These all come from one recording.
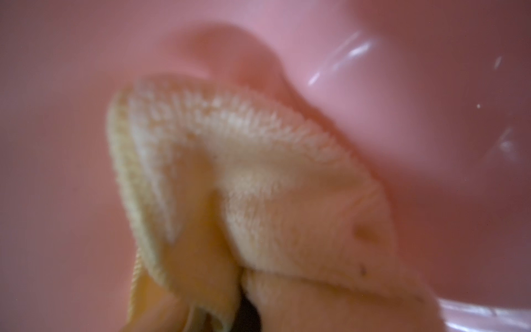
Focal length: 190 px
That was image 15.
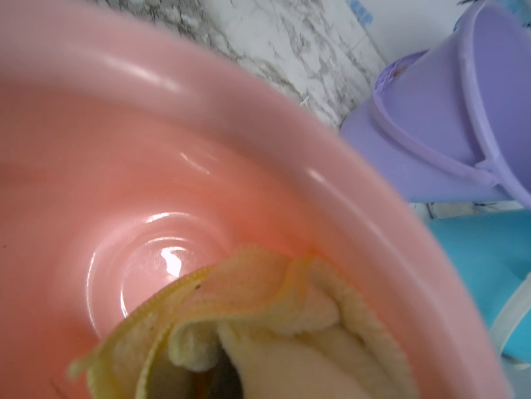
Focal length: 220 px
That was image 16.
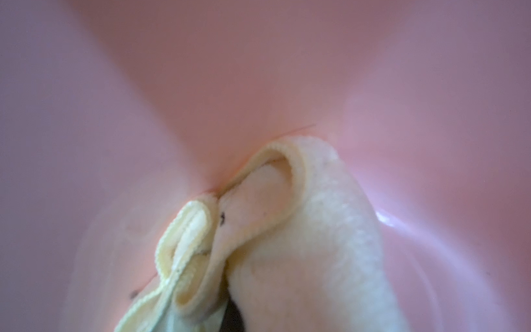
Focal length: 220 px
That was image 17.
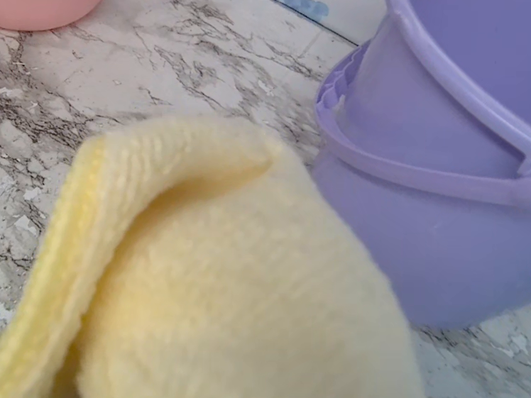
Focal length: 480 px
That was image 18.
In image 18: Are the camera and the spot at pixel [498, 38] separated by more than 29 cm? yes
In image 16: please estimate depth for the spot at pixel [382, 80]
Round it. about 29 cm
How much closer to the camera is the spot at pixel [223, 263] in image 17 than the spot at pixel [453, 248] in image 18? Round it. 23 cm
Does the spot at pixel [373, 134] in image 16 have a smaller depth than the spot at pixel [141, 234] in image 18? no
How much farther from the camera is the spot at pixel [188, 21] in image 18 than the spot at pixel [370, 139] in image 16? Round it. 18 cm
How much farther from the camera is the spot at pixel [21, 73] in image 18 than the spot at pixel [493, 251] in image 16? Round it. 6 cm
